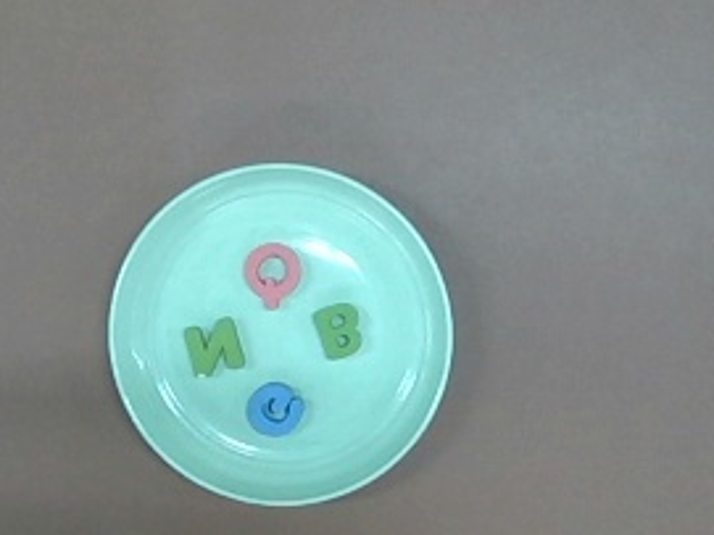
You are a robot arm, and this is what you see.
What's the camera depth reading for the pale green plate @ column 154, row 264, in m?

0.598 m.

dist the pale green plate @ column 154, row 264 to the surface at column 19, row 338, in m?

0.098 m.

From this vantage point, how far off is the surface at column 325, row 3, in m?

0.609 m.

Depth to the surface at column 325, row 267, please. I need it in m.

0.607 m.

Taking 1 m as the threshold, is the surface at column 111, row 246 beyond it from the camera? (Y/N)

N.

